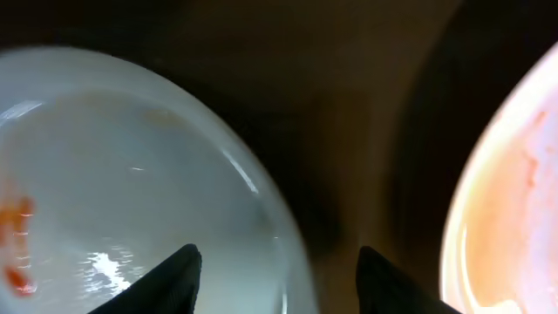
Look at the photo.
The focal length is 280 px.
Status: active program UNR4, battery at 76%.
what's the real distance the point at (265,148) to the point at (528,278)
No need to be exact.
About 4 inches.
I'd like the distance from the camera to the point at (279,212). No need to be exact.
About 4 inches.
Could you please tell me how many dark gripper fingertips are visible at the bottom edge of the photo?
There are two dark gripper fingertips visible.
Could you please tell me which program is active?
Program UNR4.
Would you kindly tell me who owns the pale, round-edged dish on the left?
The photo can't show that.
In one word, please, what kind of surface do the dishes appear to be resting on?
Table
